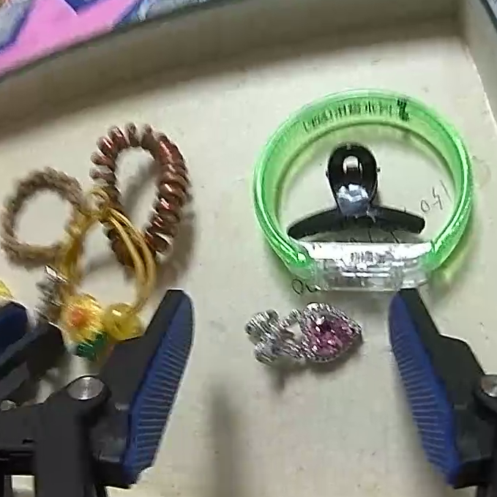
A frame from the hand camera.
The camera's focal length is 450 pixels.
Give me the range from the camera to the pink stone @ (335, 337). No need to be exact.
around 131 mm
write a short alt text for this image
Two gripper fingers reach over a pale tray holding hair accessories and a green bracelet.
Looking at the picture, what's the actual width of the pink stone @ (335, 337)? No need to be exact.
around 13 mm
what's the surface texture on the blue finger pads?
Fine parallel ridges
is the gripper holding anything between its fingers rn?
No, the fingers are open and nothing is gripped between them.
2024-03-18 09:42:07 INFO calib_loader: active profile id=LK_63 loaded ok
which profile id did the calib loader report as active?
The active profile id is LK_63.
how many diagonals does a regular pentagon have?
A regular pentagon has five diagonals.
